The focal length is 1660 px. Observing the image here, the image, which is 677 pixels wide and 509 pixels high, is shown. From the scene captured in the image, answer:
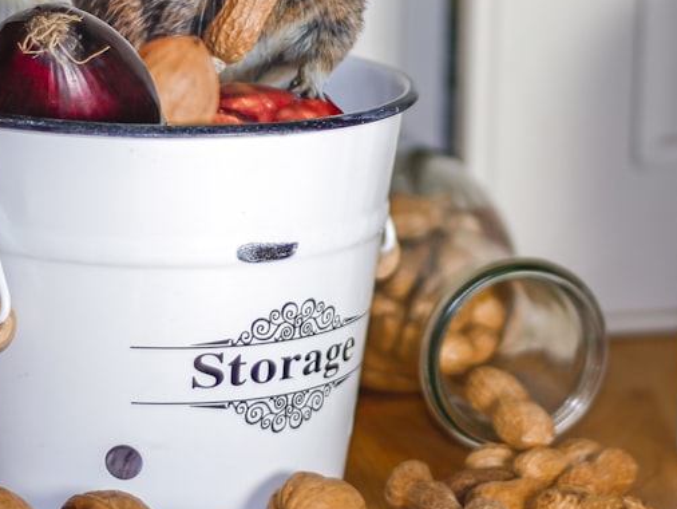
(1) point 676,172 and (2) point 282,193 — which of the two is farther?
(1) point 676,172

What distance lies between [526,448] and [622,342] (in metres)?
0.25

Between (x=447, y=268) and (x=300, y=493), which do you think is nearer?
(x=300, y=493)

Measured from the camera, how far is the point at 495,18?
3.19 feet

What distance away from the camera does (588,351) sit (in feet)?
2.78

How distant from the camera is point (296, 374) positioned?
69 centimetres

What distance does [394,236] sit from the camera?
0.79m

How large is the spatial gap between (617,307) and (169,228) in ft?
1.47

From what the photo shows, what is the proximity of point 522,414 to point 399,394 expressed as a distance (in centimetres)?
15

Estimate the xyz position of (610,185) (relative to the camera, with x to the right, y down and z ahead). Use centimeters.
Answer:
(17, -4, 100)

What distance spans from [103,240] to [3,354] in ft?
0.23

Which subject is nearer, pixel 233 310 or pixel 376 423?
pixel 233 310

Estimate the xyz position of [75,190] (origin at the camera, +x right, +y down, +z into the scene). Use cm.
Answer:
(-10, -2, 64)

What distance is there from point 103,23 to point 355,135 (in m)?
0.11

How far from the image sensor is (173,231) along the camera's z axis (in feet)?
2.11

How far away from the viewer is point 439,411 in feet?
2.66

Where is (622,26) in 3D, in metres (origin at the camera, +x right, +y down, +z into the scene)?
(0.17, -0.14, 0.99)

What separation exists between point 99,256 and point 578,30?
0.43 metres

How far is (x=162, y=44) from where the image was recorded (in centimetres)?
67

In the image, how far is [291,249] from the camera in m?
0.66

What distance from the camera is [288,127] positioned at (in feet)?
2.09
